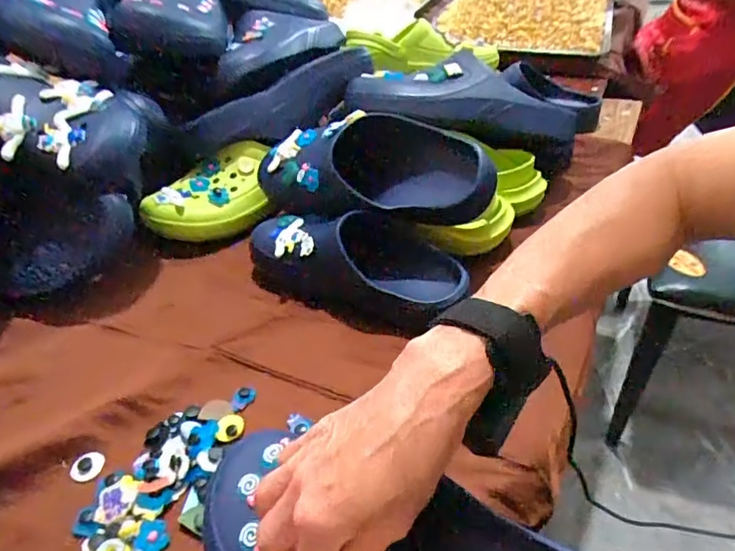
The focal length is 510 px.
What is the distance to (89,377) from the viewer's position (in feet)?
1.719

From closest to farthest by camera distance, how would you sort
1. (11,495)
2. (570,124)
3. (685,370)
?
(11,495)
(570,124)
(685,370)

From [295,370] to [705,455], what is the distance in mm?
947

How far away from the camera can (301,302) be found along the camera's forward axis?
1.913ft

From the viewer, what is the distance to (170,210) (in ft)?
2.141

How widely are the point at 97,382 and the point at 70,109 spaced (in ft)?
0.922

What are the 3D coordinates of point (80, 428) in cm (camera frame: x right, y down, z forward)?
(-25.3, 13.6, 48.2)

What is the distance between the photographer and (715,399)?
42.95 inches

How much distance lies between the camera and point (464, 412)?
0.833 ft

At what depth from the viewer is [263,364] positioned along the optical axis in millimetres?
518

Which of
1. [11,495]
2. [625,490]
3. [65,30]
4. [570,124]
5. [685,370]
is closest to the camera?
[11,495]

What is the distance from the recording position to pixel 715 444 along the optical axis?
1.016m

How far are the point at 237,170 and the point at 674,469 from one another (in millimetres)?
984

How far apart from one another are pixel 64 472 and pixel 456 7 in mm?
1122

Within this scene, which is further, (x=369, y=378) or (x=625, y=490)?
(x=625, y=490)

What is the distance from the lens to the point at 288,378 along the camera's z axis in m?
0.506

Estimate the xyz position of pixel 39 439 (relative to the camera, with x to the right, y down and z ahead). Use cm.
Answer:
(-29.0, 14.6, 48.6)

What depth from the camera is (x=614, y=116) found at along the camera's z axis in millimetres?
884

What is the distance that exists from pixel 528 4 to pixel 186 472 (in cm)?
104.7

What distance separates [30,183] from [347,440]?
47.2 centimetres

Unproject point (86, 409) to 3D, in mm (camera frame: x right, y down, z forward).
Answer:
(-258, 124, 501)

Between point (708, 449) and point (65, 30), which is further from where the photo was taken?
point (708, 449)

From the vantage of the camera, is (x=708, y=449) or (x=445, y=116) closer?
(x=445, y=116)
